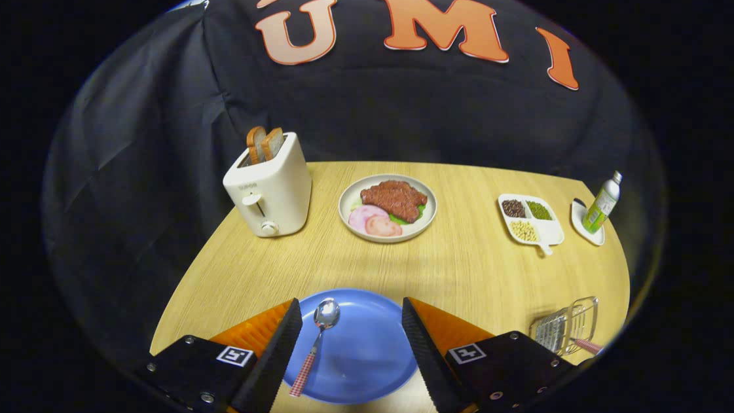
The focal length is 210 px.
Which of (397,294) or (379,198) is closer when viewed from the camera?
(397,294)

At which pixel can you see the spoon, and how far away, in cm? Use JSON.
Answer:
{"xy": [316, 345], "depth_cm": 22.6}

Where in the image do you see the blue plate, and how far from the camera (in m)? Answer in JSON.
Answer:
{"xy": [366, 358], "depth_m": 0.212}

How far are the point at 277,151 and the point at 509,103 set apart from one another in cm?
63.5

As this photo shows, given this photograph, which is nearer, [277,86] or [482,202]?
[482,202]

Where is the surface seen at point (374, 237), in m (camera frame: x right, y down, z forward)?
(0.013, 0.063, 0.375)

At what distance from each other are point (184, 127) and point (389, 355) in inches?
37.88

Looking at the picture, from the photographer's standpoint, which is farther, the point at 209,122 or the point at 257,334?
the point at 209,122

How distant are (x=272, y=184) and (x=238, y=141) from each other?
0.638m

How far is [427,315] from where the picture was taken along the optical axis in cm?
11.0

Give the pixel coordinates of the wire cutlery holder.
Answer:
(565, 325)

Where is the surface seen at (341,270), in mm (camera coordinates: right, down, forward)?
(-42, 125, 347)

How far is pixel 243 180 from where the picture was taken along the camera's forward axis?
12.19 inches

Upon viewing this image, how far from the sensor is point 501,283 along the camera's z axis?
0.939ft

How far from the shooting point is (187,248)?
0.648 metres

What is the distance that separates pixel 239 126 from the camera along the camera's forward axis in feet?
2.344

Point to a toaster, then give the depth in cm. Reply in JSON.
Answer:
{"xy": [270, 191], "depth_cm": 33.4}

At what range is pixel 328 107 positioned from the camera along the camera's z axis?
621 millimetres

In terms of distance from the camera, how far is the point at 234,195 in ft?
1.067

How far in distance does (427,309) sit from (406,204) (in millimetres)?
324

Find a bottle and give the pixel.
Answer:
(602, 202)

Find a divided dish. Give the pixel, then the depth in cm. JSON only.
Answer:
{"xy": [529, 218], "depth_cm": 37.1}

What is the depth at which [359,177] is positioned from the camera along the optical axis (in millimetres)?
574
